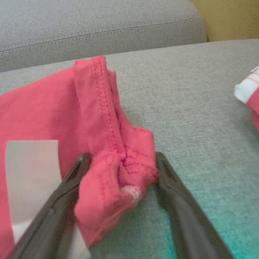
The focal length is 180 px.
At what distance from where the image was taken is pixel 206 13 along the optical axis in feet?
1.400

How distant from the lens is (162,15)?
365mm

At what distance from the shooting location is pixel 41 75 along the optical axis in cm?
18.4

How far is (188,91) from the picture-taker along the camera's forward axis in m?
0.150

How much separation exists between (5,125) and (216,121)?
0.135 metres

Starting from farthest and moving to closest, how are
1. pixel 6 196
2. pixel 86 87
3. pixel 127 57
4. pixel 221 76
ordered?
1. pixel 127 57
2. pixel 221 76
3. pixel 86 87
4. pixel 6 196

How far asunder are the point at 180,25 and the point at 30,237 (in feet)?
1.389

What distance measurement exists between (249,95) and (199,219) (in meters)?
0.081

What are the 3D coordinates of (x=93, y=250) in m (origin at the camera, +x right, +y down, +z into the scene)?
(-0.016, 0.053, 0.072)

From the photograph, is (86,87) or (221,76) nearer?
(86,87)

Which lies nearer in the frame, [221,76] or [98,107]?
[98,107]

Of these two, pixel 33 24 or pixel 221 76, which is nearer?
pixel 221 76

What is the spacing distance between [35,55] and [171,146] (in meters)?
0.329

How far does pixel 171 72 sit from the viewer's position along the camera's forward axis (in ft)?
0.576

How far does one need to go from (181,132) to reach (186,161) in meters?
0.023

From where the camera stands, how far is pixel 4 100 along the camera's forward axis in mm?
106

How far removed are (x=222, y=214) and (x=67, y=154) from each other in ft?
0.280

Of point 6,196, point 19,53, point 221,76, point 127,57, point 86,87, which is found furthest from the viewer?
point 19,53

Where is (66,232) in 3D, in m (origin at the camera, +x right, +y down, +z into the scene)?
(-0.025, 0.041, 0.066)

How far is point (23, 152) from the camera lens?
0.269 ft

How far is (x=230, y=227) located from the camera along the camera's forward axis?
0.080 m

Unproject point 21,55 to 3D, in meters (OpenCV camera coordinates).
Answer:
(-0.198, -0.136, 0.322)

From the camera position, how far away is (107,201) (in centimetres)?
6.5
